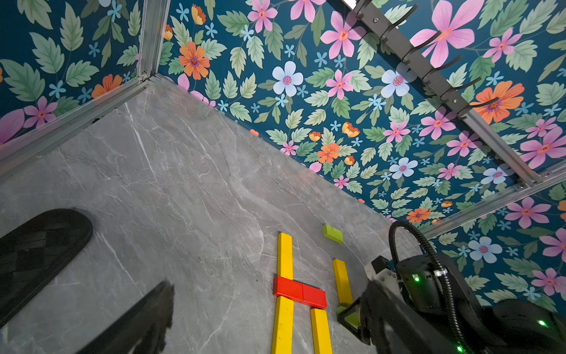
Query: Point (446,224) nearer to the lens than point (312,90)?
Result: no
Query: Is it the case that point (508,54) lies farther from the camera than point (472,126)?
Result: no
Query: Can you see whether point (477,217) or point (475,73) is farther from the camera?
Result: point (477,217)
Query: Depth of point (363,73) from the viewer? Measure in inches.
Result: 20.3
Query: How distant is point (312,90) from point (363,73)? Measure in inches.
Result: 5.3
